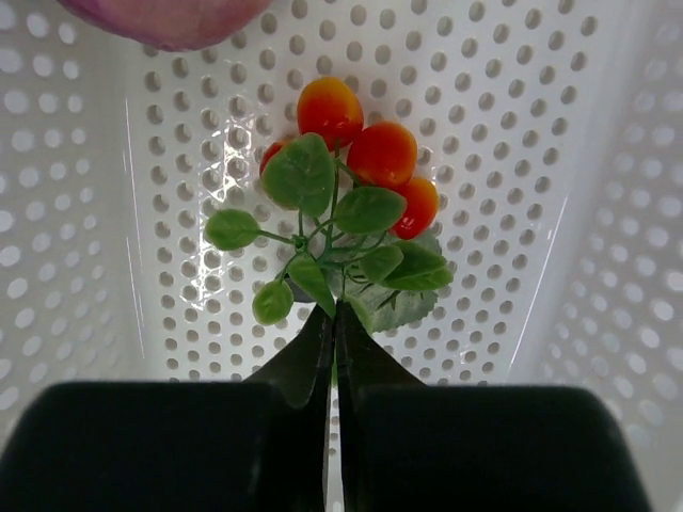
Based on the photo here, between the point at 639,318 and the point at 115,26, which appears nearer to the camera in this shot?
the point at 115,26

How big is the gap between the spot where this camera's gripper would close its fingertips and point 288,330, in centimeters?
5.9

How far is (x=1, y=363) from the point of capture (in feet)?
0.438

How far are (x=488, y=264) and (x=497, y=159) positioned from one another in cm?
4.7

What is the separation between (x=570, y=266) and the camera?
7.31 inches

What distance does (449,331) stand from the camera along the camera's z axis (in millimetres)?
203

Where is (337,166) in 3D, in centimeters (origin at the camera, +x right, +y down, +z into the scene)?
(-0.2, -3.5, 15.6)

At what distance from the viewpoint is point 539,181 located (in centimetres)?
17.5

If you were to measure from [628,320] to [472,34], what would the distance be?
12.3cm

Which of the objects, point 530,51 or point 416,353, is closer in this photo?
point 530,51

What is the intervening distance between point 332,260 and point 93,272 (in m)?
0.098

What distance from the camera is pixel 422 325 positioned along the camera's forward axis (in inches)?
7.95

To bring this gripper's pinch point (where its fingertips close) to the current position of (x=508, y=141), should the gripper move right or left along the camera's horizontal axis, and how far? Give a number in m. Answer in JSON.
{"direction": "right", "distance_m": 0.069}

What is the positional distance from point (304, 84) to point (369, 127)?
3.2 centimetres

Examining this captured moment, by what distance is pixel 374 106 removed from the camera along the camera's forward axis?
162 millimetres

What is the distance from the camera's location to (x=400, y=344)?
0.675ft

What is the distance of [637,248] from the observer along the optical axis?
0.507 ft

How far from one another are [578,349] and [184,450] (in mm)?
190

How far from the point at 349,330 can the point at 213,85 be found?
10.9cm

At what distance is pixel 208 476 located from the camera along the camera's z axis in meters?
0.029

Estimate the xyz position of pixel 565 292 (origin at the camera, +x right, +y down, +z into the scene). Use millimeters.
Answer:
(102, 15, 189)

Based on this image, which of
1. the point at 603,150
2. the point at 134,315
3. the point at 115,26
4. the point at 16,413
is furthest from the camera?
the point at 134,315

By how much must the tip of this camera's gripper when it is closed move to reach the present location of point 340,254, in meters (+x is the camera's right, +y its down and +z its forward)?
(0.001, -0.021, 0.010)

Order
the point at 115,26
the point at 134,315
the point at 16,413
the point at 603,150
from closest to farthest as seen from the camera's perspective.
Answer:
the point at 115,26 < the point at 16,413 < the point at 603,150 < the point at 134,315

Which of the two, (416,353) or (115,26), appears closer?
(115,26)

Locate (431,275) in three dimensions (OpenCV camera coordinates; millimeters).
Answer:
(34, 6, 158)

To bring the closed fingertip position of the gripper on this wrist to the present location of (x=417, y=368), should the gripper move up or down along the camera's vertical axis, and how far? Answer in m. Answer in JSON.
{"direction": "down", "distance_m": 0.036}
